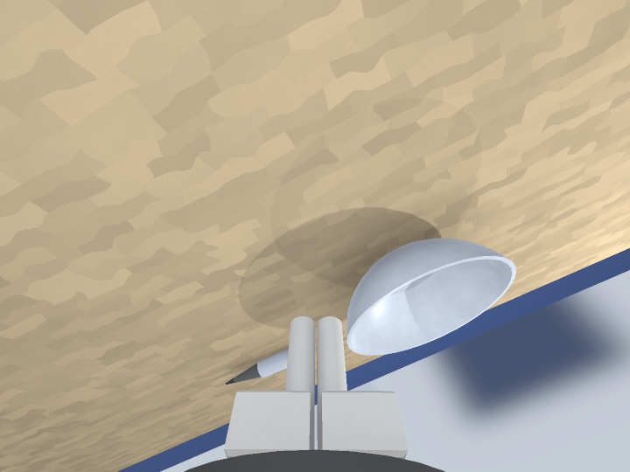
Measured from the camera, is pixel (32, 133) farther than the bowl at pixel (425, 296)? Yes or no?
No.
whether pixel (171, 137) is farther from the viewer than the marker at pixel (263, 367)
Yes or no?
No.
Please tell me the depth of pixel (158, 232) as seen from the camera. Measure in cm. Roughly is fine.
Roughly 16 cm.
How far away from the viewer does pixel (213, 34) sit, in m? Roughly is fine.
About 0.11 m from the camera.
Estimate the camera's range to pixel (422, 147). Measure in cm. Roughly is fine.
Looks like 17 cm.
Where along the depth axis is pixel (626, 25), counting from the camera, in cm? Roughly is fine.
Pixel (626, 25) sits about 15 cm away.
